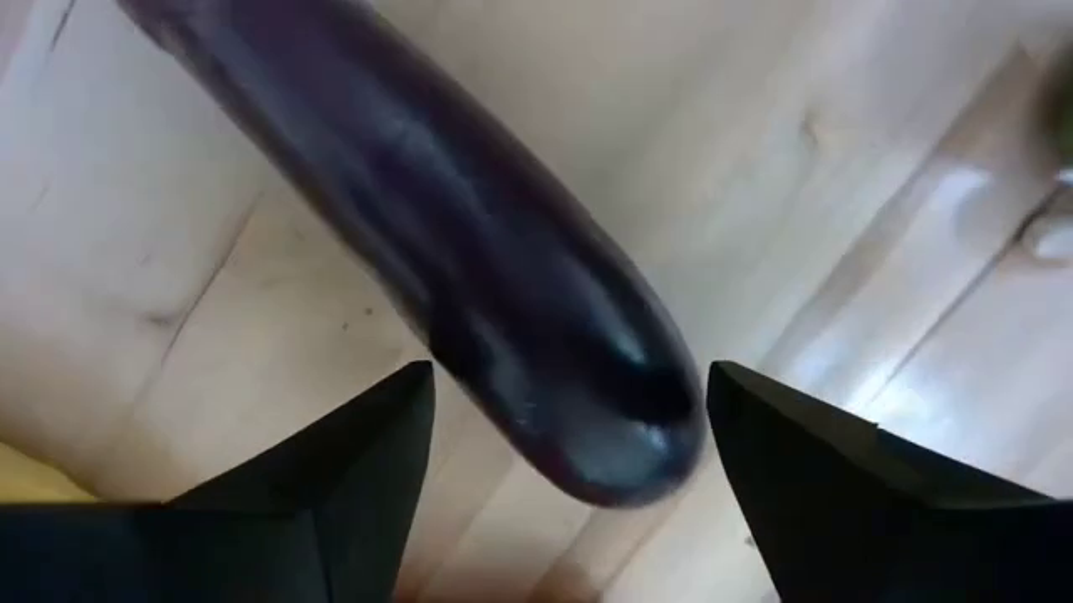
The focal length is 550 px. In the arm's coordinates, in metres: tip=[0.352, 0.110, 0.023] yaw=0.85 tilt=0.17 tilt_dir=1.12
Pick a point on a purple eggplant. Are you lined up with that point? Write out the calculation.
Purple eggplant: pixel (520, 292)
Going straight down, the gripper lands at: (587, 392)
Gap right in the image ≈ -0.015 m
Gap up in the image ≈ 0.026 m
Image right, in the arm's axes = (cos(yaw), sin(yaw)) = (cos(0.85), sin(0.85)) = (0.660, 0.751)
Image up, in the arm's axes = (-sin(yaw), cos(yaw)) = (-0.751, 0.660)
Move = gap right · image right + gap up · image up = -0.015 · (0.660, 0.751) + 0.026 · (-0.751, 0.660) = (-0.029, 0.006) m
Goal = tip + move = (0.352, 0.110) + (-0.029, 0.006) = (0.323, 0.116) m
Distance to move = √((-0.029)² + 0.006²) = 0.030 m
Lined up (within 0.02 m)? 0.030 ≥ 0.02, so no
